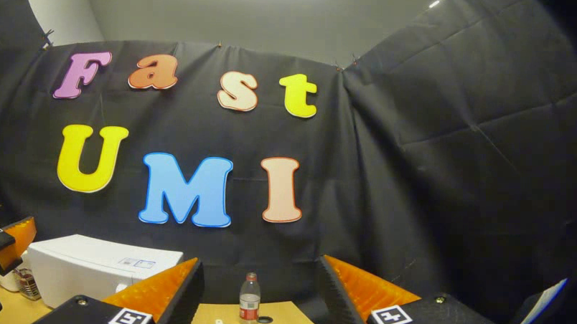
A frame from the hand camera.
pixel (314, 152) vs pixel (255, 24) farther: Pixel (255, 24).
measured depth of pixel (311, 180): 969 mm.
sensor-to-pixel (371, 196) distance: 914 mm.
